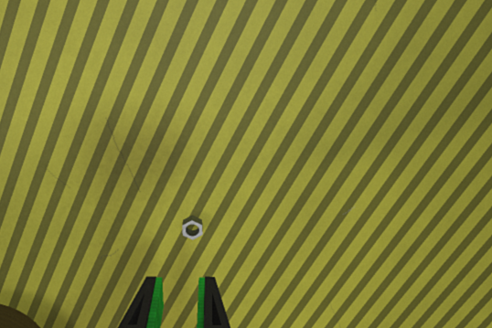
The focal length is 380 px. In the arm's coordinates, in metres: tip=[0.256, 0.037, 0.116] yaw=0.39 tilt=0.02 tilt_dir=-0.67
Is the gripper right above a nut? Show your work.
Nut: at (189, 232)
Where the gripper would land: (188, 203)
Offset right in the picture ≈ 0.000 m
Offset up in the picture ≈ -0.015 m
Picture right, in the arm's axes = (cos(yaw), sin(yaw)) = (cos(0.39), sin(0.39)) = (0.925, 0.380)
Picture up, in the arm's axes = (-sin(yaw), cos(yaw)) = (-0.380, 0.925)
Move = offset right × picture right + offset up × picture up = 0.000 × (0.925, 0.380) + (-0.015) × (-0.380, 0.925) = (0.006, -0.014) m
Goal = tip + move = (0.256, 0.037) + (0.006, -0.014) = (0.262, 0.023) m
Length of the move = √(0.006² + (-0.014)²) = 0.015 m
Lined up (within 0.02 m)? 0.015 < 0.02, so yes
